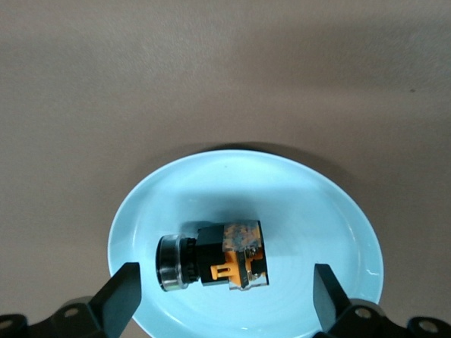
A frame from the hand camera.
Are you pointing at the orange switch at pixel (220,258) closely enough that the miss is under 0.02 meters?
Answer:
Yes.
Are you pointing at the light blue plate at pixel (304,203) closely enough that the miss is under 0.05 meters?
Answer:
No.
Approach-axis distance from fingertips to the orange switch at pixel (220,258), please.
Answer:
0.008 meters.
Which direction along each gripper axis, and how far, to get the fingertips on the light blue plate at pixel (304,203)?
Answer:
Right 0.047 meters, up 0.038 meters and forward 0.026 meters.
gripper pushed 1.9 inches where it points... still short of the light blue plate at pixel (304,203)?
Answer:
No.
